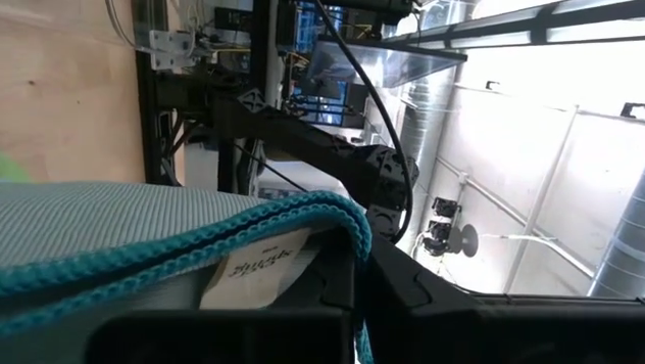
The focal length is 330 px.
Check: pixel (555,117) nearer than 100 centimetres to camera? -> no
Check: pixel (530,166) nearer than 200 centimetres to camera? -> no
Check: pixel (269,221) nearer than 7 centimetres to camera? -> no
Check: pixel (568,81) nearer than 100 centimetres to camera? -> no
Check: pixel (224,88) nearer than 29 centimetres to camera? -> no
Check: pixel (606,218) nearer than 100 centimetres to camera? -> no
